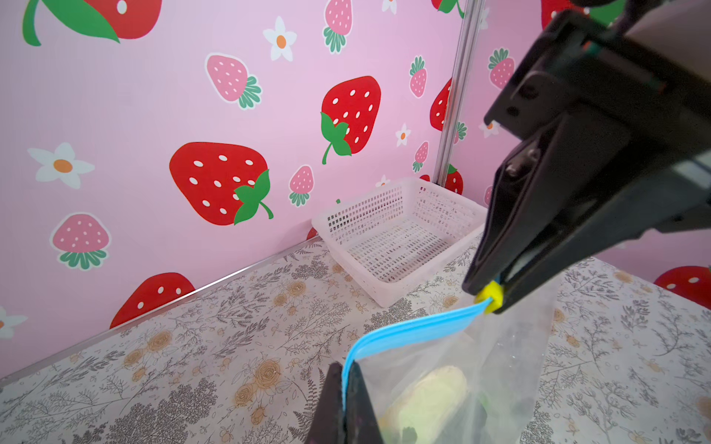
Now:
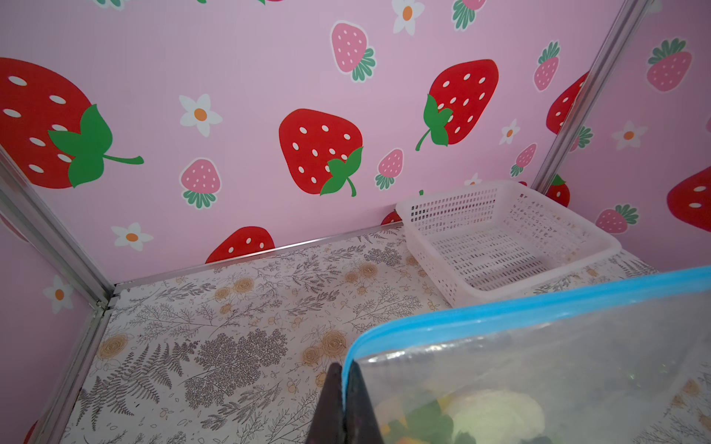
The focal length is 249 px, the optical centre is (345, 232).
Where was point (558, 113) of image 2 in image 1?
[437, 114]
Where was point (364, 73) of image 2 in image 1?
[252, 100]
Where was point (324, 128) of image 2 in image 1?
[222, 157]
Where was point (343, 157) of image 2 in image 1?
[250, 182]
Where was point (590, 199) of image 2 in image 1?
[477, 180]
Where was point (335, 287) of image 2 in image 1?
[264, 315]
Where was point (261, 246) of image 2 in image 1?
[178, 292]
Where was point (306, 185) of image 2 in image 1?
[216, 217]
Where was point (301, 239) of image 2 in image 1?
[224, 273]
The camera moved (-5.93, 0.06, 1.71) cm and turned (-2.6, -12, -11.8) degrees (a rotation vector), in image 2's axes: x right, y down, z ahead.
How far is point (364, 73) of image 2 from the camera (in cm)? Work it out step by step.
Match in image 1: (252, 100)
Lens distortion: small, but non-square pixels can throw off triangulation
Estimated depth ≈ 47.0 cm
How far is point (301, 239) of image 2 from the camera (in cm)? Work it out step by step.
Match in image 1: (224, 273)
Lens distortion: small
Without the rotation = (224, 273) rotated by (2.6, 12, 11.8) degrees = (279, 240)
Shift in x = 279 − 301 = -22 px
Pixels from centre = 279 − 345 = -66 px
Depth = (focal length × move right − pixels from centre × move ahead) ÷ shift = (249 × (-5.93) − (-66) × 1.71) ÷ (-22) = (-1476.57 − (-112.86)) ÷ (-22) = -1363.71 ÷ (-22) = 62.0 cm
